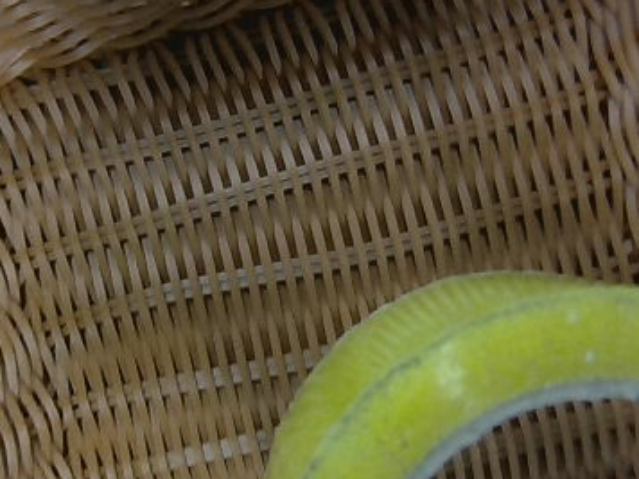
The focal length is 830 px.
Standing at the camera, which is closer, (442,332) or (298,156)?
(442,332)

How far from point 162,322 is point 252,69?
76 millimetres

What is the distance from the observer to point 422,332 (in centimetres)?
14.4

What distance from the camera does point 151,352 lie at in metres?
0.236

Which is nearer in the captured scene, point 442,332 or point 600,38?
point 442,332

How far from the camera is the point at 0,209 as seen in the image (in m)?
0.228

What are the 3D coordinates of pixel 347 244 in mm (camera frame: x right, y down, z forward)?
(8, 2, 238)

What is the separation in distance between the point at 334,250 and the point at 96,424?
0.281 feet

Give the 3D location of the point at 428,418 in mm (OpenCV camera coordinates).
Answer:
(17, 29, 133)

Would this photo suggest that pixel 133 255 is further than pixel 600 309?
Yes

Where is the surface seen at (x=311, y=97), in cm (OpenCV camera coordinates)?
(-0.2, -4.0, 23.5)

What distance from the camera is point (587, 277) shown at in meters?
0.241

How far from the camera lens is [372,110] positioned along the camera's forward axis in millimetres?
236

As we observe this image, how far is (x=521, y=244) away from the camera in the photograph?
9.46 inches

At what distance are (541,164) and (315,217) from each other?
6.5 centimetres

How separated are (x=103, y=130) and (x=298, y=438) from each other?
0.403 feet

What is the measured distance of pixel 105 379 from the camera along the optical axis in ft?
0.774

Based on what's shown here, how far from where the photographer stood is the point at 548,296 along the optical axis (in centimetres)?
14.1

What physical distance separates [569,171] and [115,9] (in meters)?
0.131

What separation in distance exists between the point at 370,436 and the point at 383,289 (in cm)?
10.7

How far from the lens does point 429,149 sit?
237 mm
